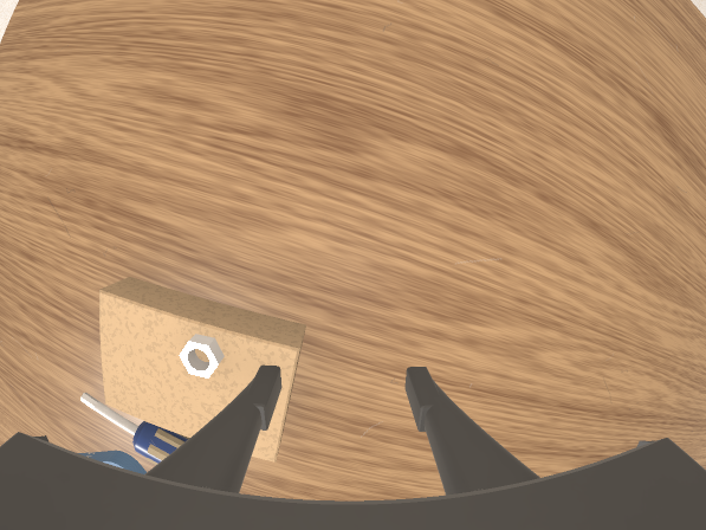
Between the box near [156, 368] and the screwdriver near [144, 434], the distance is 2 in.
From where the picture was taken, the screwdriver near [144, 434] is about 5 in away.
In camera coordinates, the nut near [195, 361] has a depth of 4 in.
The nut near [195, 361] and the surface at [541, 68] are 7 in apart.
